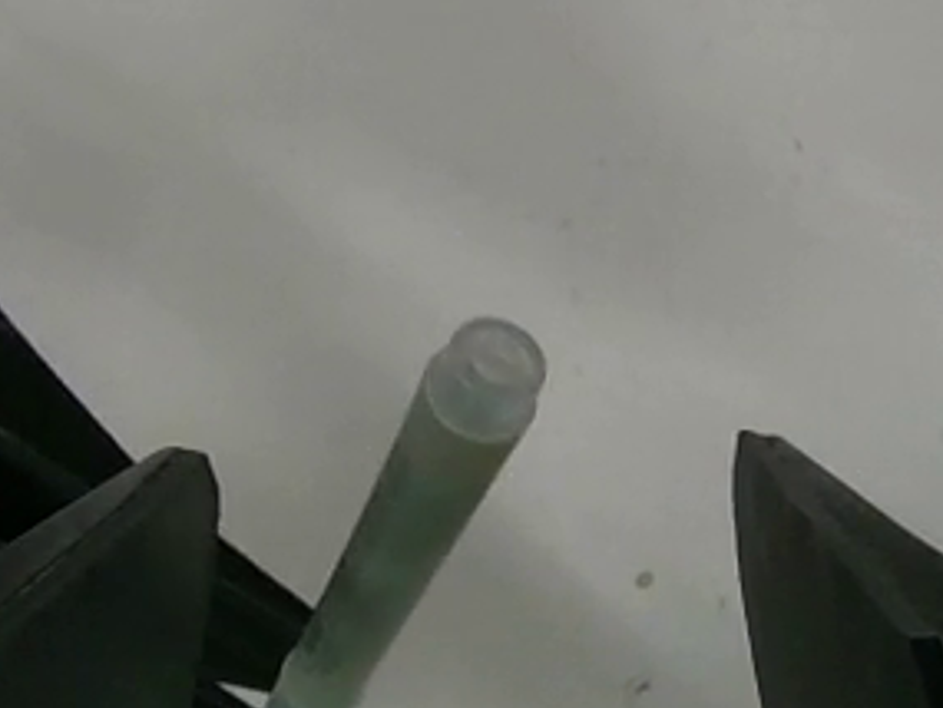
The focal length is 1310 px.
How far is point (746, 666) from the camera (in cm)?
30.8
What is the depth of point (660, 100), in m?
0.34
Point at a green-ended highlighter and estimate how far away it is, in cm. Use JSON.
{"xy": [471, 408], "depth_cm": 12.5}
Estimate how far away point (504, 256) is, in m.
0.38
